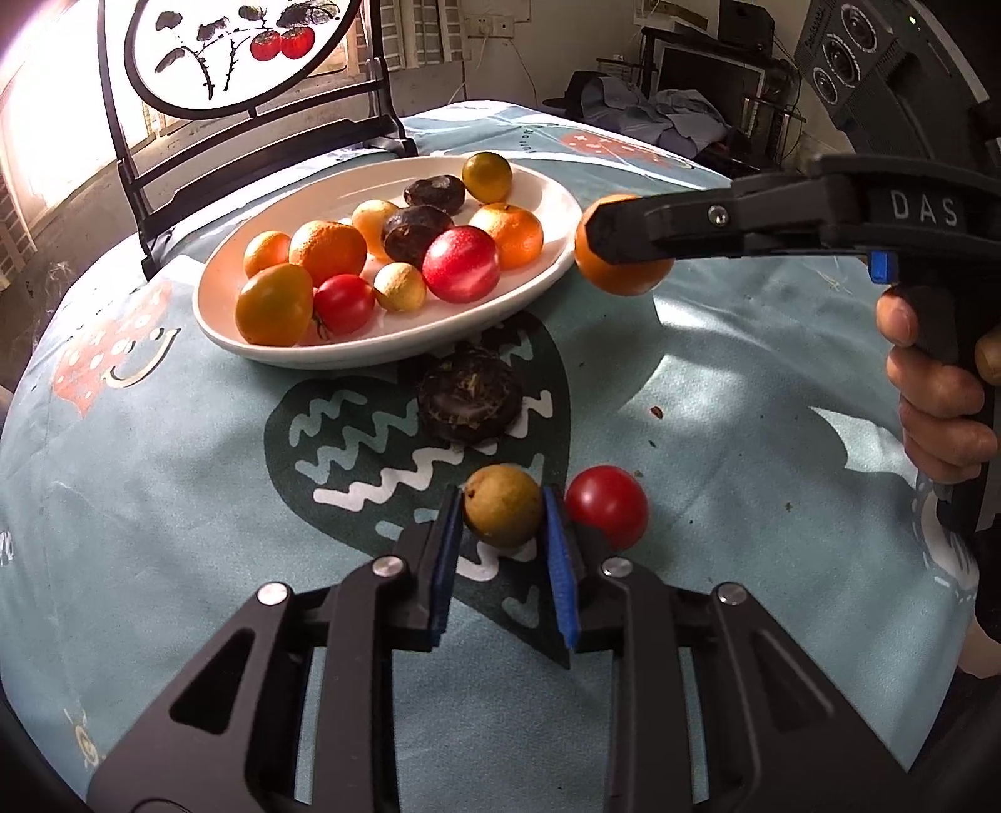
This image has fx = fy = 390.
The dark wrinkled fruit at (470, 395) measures 40 millimetres across.
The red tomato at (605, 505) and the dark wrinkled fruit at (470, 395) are 63 millimetres apart.
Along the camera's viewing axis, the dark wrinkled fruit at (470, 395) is 144 millimetres out.
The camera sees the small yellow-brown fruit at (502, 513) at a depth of 110 millimetres.
